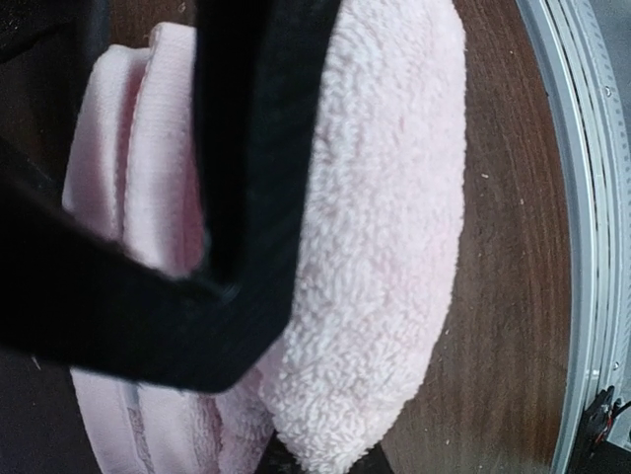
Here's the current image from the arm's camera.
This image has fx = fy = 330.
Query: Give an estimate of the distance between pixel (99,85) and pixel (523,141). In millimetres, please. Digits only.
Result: 190
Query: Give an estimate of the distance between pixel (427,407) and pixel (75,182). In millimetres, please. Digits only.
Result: 165
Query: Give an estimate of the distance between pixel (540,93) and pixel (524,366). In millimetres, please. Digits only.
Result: 168
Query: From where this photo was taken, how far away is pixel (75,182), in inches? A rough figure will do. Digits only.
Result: 3
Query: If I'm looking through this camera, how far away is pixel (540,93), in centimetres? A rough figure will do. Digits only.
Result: 16
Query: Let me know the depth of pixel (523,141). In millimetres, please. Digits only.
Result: 152
